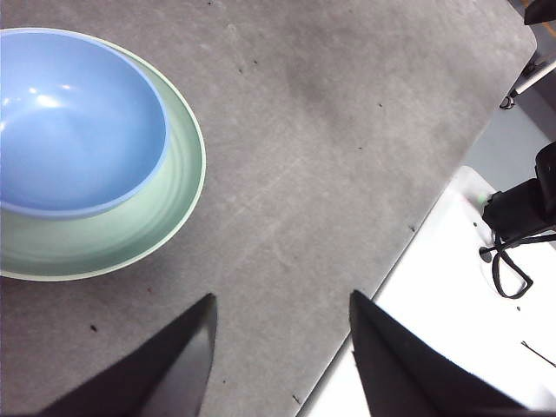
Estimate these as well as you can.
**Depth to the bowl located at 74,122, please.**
about 28.7 cm

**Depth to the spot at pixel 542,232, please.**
about 43.7 cm

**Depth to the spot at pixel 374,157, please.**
about 45.2 cm

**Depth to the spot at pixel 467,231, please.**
about 47.2 cm

